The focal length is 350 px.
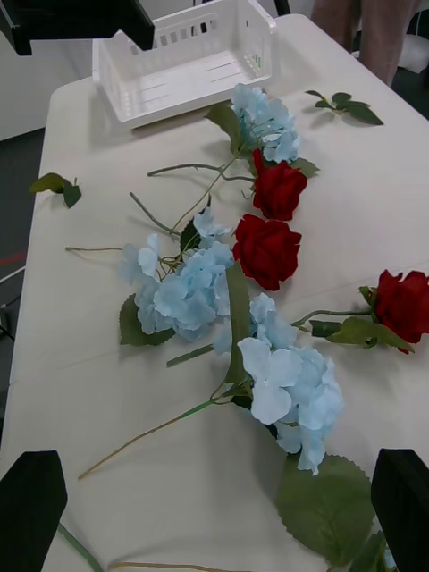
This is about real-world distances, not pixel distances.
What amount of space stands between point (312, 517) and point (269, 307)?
190 millimetres

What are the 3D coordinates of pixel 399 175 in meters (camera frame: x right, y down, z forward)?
(0.293, -0.172, 0.537)

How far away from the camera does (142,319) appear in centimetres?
44.4

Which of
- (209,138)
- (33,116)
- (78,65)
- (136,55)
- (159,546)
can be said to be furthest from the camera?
(33,116)

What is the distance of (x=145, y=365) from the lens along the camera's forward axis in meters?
0.44

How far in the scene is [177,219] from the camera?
0.57 m

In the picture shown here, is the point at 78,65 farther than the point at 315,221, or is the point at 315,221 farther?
the point at 78,65

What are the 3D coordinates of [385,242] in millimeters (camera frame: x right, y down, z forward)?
(237, -60, 471)

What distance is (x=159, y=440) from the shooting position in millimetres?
381

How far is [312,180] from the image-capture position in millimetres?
566

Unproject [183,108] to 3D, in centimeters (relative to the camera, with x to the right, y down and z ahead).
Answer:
(-5.4, -36.7, 71.7)

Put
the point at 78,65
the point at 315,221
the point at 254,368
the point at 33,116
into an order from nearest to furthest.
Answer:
the point at 254,368 → the point at 315,221 → the point at 78,65 → the point at 33,116

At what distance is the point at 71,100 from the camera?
0.91 meters

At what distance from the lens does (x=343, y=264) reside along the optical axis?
1.524 feet

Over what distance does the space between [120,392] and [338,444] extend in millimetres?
248

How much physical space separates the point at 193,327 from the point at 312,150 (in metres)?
0.40

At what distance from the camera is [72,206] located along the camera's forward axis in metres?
0.65

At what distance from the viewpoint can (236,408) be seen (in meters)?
0.39

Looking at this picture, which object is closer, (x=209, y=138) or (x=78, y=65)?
(x=209, y=138)

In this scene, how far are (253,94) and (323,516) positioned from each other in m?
0.58

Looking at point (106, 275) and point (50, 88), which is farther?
point (50, 88)

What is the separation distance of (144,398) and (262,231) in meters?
0.25

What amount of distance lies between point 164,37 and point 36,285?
2.264 ft
